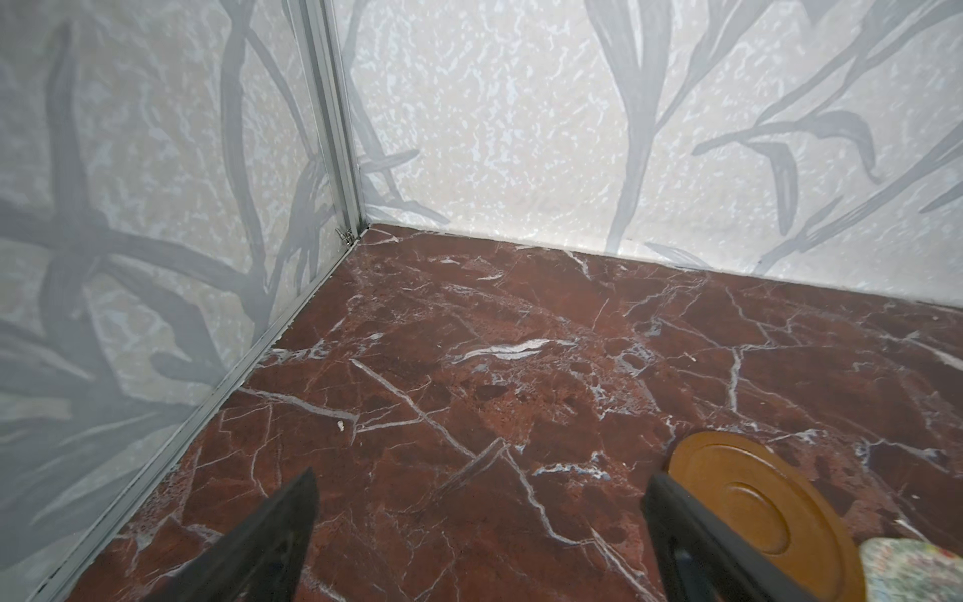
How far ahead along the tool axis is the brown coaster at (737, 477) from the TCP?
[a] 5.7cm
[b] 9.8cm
b

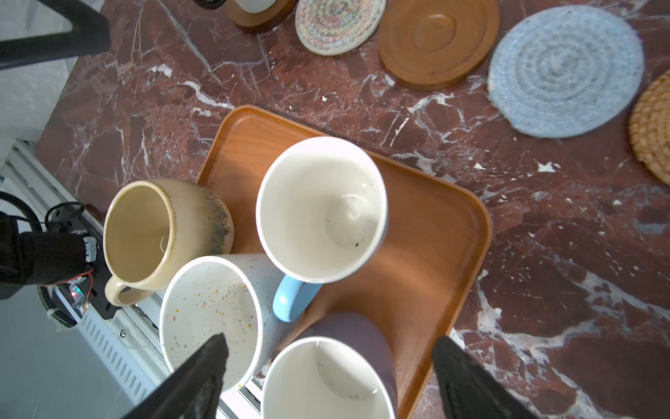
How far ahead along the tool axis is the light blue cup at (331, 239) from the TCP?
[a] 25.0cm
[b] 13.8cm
b

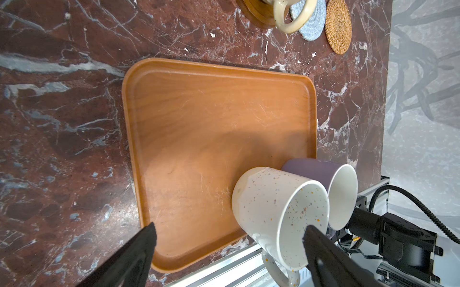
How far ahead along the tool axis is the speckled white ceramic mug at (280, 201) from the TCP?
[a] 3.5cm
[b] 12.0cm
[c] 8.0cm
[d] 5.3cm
d

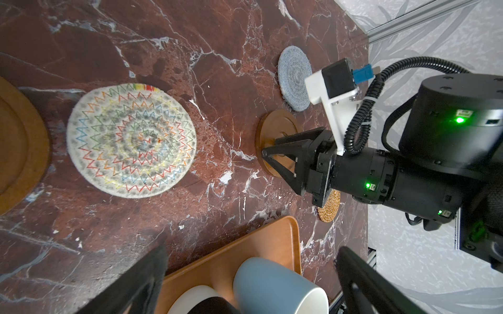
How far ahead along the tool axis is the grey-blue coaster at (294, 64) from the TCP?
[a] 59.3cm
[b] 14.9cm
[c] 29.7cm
c

